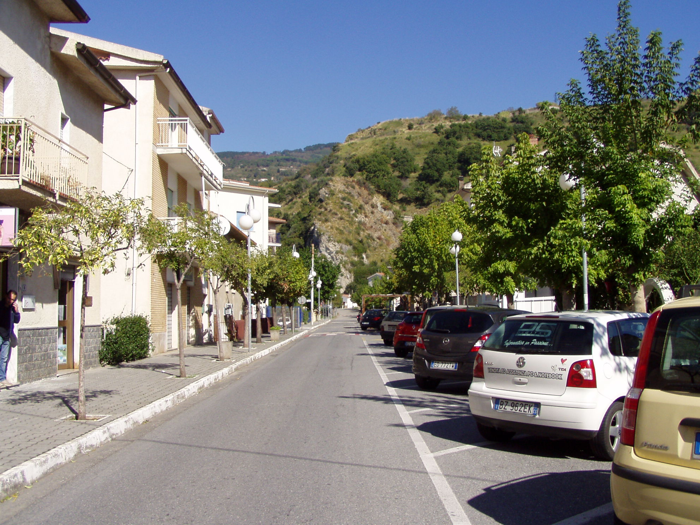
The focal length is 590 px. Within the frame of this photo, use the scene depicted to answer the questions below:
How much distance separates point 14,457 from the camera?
6223 millimetres

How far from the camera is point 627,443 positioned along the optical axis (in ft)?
12.2

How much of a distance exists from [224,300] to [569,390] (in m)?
28.6

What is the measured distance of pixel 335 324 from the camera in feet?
220

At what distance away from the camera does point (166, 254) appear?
47.8 ft

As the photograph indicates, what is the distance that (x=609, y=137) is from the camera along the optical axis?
35.1ft

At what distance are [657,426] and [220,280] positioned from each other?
20.4m

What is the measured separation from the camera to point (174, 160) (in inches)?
878

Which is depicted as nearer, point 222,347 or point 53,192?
point 53,192

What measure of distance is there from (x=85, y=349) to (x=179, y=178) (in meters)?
11.2

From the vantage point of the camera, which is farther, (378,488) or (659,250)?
(659,250)

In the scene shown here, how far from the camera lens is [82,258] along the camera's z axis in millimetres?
8305

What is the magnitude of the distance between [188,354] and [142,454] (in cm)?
1467

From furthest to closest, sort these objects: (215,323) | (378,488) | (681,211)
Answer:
(215,323), (681,211), (378,488)

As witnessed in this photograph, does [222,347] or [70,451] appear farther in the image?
[222,347]

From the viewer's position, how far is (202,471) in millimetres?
6137

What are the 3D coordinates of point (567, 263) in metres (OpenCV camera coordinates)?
(4.87, 0.01, 13.15)

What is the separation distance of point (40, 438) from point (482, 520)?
5483 millimetres

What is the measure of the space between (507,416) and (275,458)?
2691mm

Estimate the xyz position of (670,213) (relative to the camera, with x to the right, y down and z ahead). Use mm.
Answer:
(5818, -880, 10641)

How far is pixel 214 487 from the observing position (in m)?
5.56

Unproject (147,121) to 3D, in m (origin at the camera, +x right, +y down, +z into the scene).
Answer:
(-7.15, -5.00, 20.75)

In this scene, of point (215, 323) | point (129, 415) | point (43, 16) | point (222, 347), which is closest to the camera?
point (129, 415)
